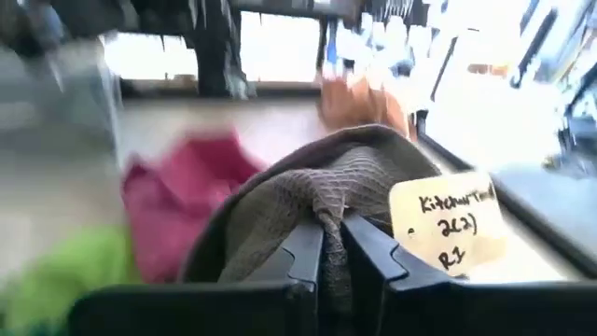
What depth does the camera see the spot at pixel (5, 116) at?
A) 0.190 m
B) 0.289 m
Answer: B)
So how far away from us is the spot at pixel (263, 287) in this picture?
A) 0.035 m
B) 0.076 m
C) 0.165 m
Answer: A)
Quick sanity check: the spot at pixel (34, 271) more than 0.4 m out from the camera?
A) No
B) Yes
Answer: A)
